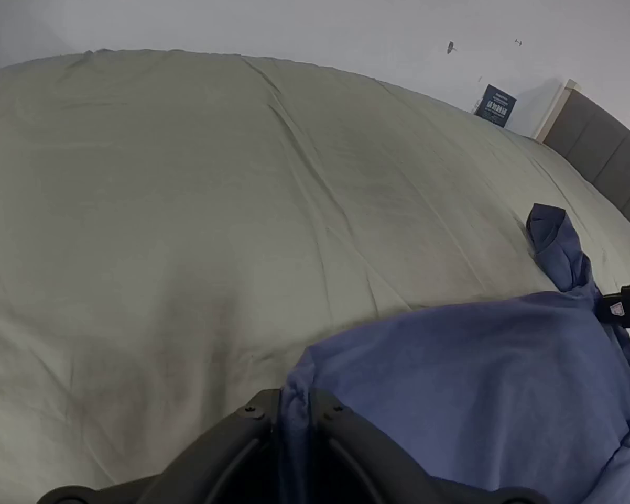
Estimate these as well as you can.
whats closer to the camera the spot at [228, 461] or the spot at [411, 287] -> The spot at [228, 461]
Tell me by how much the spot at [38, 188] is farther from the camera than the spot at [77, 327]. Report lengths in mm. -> Roughly 55 mm
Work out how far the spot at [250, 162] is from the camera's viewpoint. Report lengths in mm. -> Roughly 282 mm
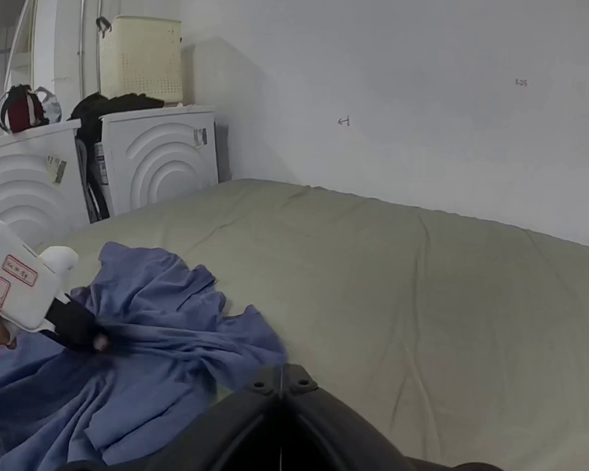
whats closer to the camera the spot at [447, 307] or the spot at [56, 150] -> The spot at [447, 307]
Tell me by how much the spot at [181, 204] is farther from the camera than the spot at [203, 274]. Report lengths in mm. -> Roughly 440 mm
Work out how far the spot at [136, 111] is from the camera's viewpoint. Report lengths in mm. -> Roughly 908 mm
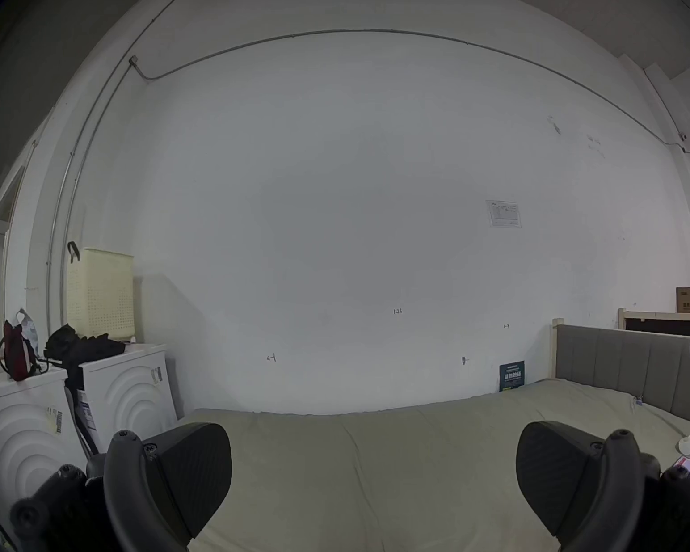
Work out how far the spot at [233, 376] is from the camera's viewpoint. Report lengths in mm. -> Roughly 1203 mm
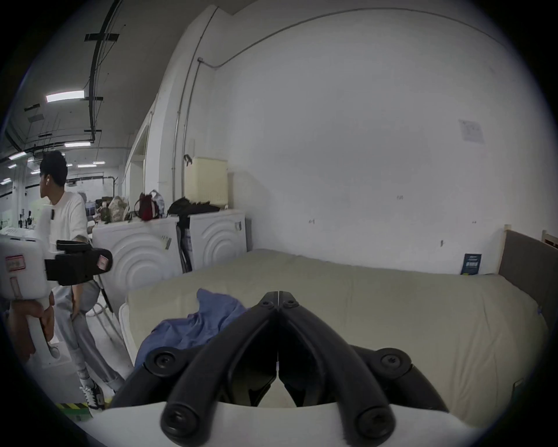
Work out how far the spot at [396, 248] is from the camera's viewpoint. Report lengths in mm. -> Roughly 922 mm
